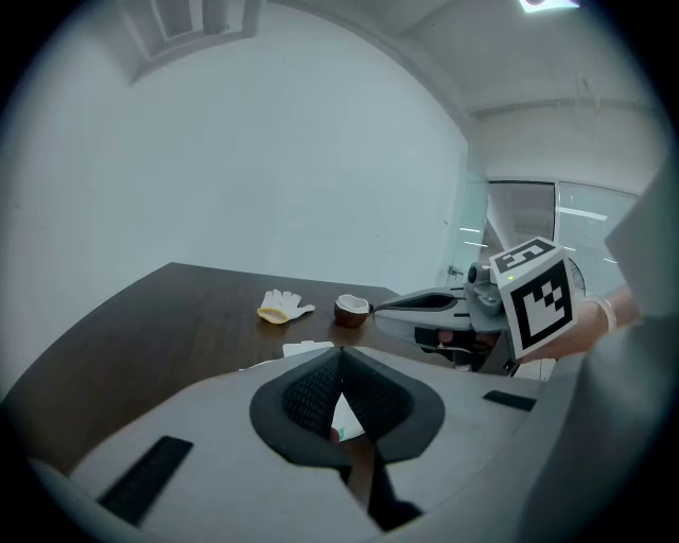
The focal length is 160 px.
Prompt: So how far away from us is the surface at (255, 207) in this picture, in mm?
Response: Estimated at 635 millimetres.

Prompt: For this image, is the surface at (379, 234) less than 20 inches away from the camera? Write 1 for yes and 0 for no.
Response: 0

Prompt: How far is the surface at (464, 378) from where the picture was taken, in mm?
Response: It's about 51 millimetres away.

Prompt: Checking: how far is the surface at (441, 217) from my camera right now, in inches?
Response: 51.0 inches or so.

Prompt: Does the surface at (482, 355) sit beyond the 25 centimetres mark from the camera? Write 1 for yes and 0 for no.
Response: 0

